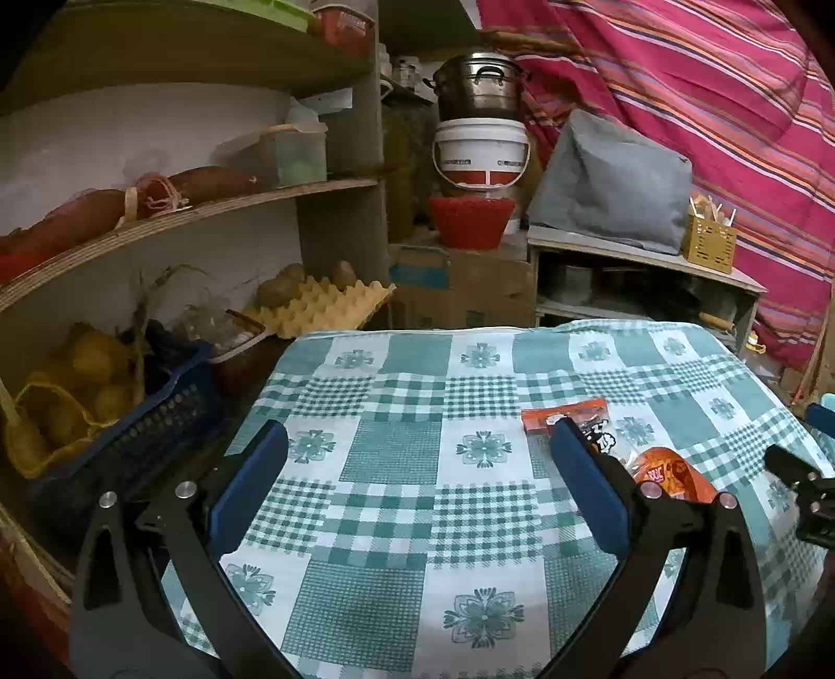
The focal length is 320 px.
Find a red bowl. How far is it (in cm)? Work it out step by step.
Position in the image: (470, 222)
Endpoints: (433, 220), (506, 224)
Size in the image = √((506 − 433)² + (224 − 220)²) = 73 px
Real size ≈ 18.4 cm
Distance = focal length × real size / size in the image = 320 × 18.4 / 73 = 80.7 cm
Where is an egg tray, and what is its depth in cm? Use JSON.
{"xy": [320, 307], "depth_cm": 67.2}
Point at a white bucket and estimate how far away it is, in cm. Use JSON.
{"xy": [482, 154], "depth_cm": 82.7}
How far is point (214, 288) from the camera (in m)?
0.583
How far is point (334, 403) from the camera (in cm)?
32.9
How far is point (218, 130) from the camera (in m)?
0.477
